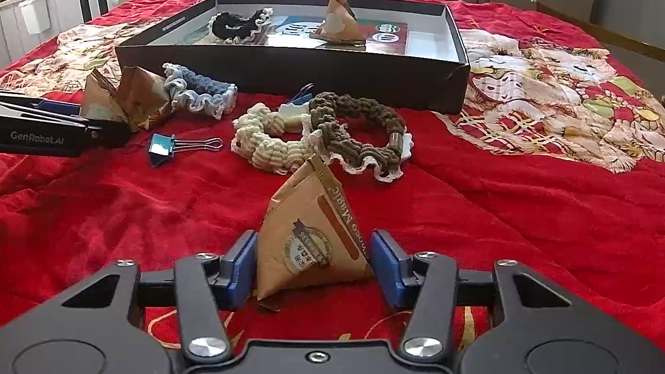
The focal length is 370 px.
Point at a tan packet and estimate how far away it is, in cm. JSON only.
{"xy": [309, 242], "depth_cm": 11.9}
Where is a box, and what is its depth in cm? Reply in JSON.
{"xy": [413, 62], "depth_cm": 25.2}
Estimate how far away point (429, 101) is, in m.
0.266
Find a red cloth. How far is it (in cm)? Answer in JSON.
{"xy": [547, 197], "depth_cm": 18.2}
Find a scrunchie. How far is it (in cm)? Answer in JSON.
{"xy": [191, 90], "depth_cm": 26.0}
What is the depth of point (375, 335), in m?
0.124
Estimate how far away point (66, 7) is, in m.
2.056
